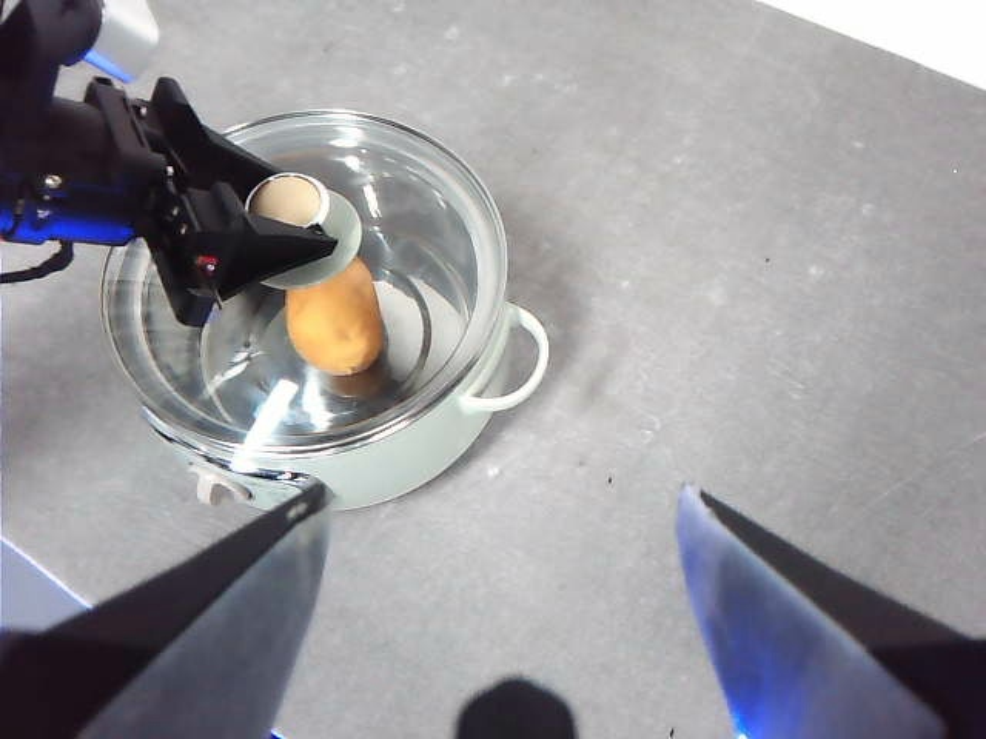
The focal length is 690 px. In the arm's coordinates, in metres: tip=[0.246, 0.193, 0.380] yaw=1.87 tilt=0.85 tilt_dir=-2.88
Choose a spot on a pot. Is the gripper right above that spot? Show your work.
Pot: pixel (416, 454)
Spot straight below the gripper: (473, 661)
Error right in the picture ≈ -0.039 m
Error up in the picture ≈ 0.107 m
Picture right, in the arm's axes = (cos(yaw), sin(yaw)) = (cos(1.87), sin(1.87)) = (-0.295, 0.956)
Picture up, in the arm's axes = (-sin(yaw), cos(yaw)) = (-0.956, -0.295)
Move = error right · picture right + error up · picture up = -0.039 · (-0.295, 0.956) + 0.107 · (-0.956, -0.295) = (-0.091, -0.069) m
Target = tip + move = (0.246, 0.193) + (-0.091, -0.069) = (0.155, 0.124) m
Length of the move = √((-0.091)² + (-0.069)²) = 0.114 m
Lined up (within 0.02 m)? 0.114 ≥ 0.02, so no
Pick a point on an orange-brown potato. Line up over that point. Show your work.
Orange-brown potato: pixel (336, 321)
Spot straight below the gripper: (473, 661)
Error right in the picture ≈ -0.095 m
Error up in the picture ≈ 0.191 m
Picture right, in the arm's axes = (cos(yaw), sin(yaw)) = (cos(1.87), sin(1.87)) = (-0.295, 0.956)
Picture up, in the arm's axes = (-sin(yaw), cos(yaw)) = (-0.956, -0.295)
Move = error right · picture right + error up · picture up = -0.095 · (-0.295, 0.956) + 0.191 · (-0.956, -0.295) = (-0.155, -0.147) m
Target = tip + move = (0.246, 0.193) + (-0.155, -0.147) = (0.091, 0.046) m
Length of the move = √((-0.155)² + (-0.147)²) = 0.214 m
Already lined up (within 0.02 m)? 0.214 ≥ 0.02, so no
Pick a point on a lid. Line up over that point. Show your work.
Lid: pixel (432, 216)
Spot straight below the gripper: (473, 661)
Error right in the picture ≈ -0.038 m
Error up in the picture ≈ 0.271 m
Picture right, in the arm's axes = (cos(yaw), sin(yaw)) = (cos(1.87), sin(1.87)) = (-0.295, 0.956)
Picture up, in the arm's axes = (-sin(yaw), cos(yaw)) = (-0.956, -0.295)
Move = error right · picture right + error up · picture up = -0.038 · (-0.295, 0.956) + 0.271 · (-0.956, -0.295) = (-0.248, -0.116) m
Target = tip + move = (0.246, 0.193) + (-0.248, -0.116) = (-0.002, 0.077) m
Length of the move = √((-0.248)² + (-0.116)²) = 0.274 m
Already lined up (within 0.02 m)? 0.274 ≥ 0.02, so no
